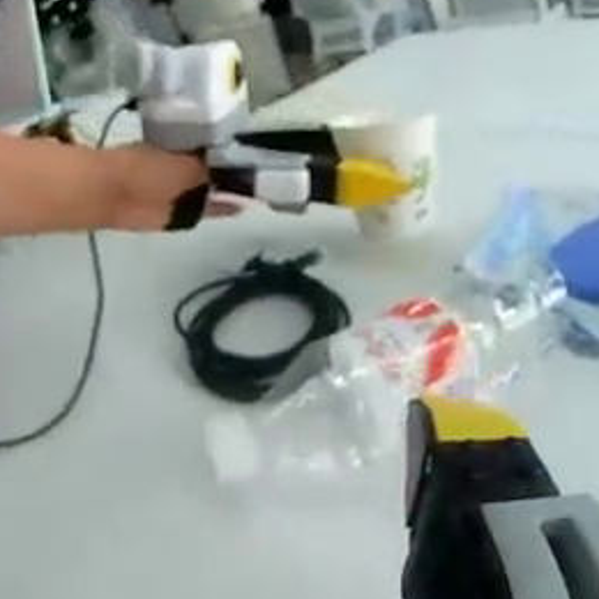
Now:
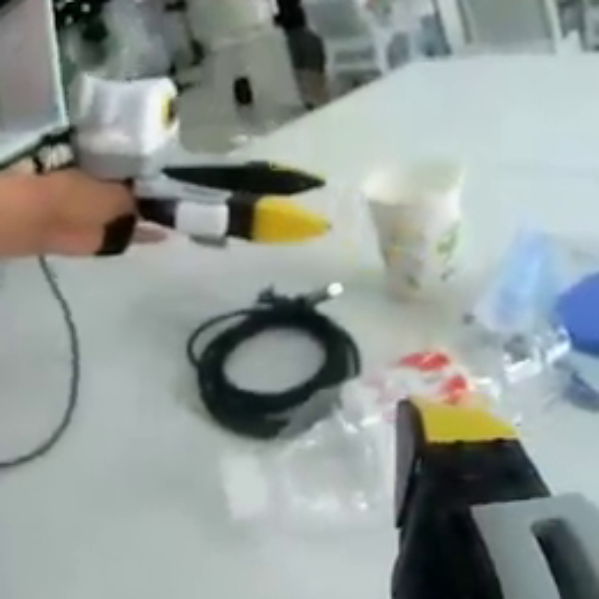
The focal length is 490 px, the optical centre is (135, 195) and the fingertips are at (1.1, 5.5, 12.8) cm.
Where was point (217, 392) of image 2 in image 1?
[206, 359]
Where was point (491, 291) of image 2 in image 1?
[481, 243]
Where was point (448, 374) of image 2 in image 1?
[437, 321]
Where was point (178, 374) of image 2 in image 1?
[167, 344]
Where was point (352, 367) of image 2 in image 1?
[341, 324]
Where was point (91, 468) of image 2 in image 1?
[84, 445]
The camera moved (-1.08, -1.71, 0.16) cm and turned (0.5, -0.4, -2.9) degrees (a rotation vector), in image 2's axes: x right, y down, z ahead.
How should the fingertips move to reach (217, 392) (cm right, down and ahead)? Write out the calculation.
Match in image 1: (206, 359)
Lens distortion: too large to triangulate
Estimated depth ≈ 27.9 cm
Right of the camera ≈ 5.0 cm
Down from the camera ≈ 12.0 cm
From the fingertips = (right, down, depth) - fingertips = (5.0, 12.0, 27.9) - (1.1, 5.5, 12.8) = (3.9, 6.5, 15.1) cm
Between the fingers? no
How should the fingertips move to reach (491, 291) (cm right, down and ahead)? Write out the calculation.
Match in image 1: (481, 243)
Lens distortion: too large to triangulate
Estimated depth ≈ 23.4 cm
Right of the camera ≈ 21.5 cm
Down from the camera ≈ 5.8 cm
From the fingertips = (right, down, depth) - fingertips = (21.5, 5.8, 23.4) - (1.1, 5.5, 12.8) = (20.4, 0.3, 10.6) cm
Between the fingers? no
